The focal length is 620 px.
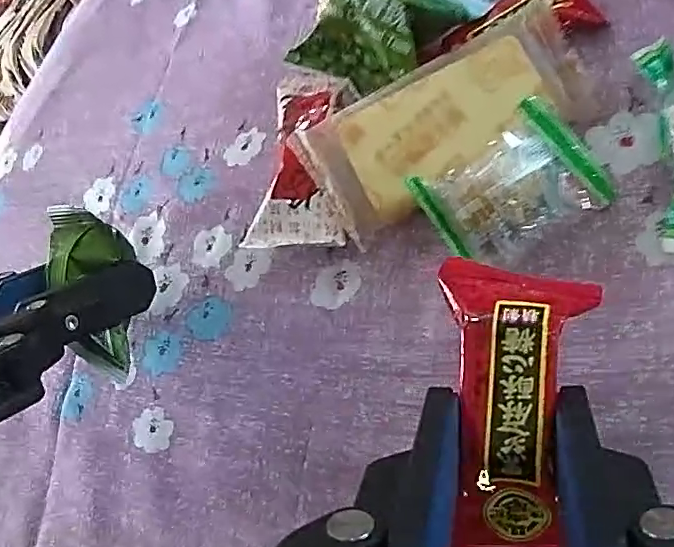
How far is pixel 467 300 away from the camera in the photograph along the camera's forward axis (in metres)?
0.12

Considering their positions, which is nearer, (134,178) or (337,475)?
(337,475)

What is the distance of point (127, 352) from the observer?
0.23 meters

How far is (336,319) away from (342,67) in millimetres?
86

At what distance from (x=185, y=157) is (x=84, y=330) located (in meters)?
0.10

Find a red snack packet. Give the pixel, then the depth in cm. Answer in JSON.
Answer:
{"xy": [520, 329], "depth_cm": 11.8}

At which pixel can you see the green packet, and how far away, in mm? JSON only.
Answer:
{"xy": [80, 249], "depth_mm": 216}

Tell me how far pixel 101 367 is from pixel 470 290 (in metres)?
0.16

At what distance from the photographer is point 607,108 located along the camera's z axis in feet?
0.58

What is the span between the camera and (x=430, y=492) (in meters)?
0.09

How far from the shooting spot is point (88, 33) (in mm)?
392

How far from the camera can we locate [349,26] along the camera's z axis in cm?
19.5

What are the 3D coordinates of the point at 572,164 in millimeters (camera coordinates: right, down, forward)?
(67, -31, 165)

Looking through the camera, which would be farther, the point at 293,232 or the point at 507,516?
the point at 293,232

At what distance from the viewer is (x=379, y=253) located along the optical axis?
0.20 meters

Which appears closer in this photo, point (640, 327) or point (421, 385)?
point (640, 327)

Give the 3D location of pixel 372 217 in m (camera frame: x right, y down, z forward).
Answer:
(0.011, -0.017, 0.192)

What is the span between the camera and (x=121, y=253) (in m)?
0.23

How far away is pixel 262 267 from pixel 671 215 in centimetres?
14.0
